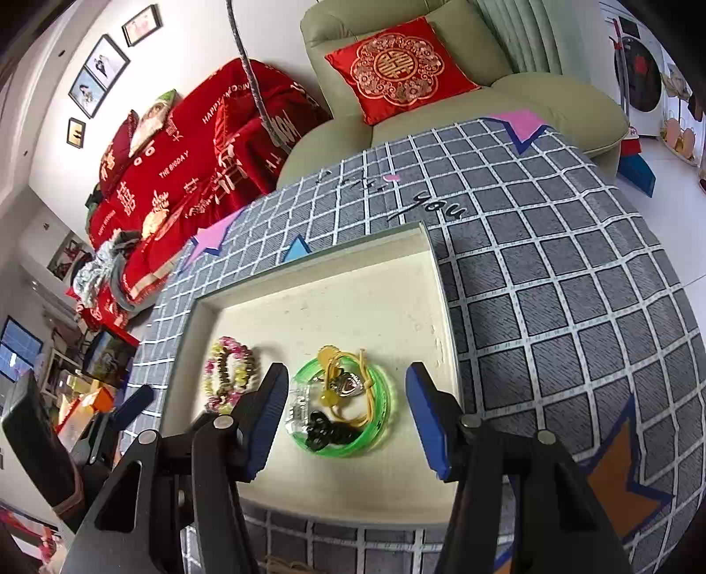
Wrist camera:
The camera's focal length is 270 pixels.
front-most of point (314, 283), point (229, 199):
point (314, 283)
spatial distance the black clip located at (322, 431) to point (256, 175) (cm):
83
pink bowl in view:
no
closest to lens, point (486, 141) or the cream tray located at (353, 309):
cream tray located at (353, 309)
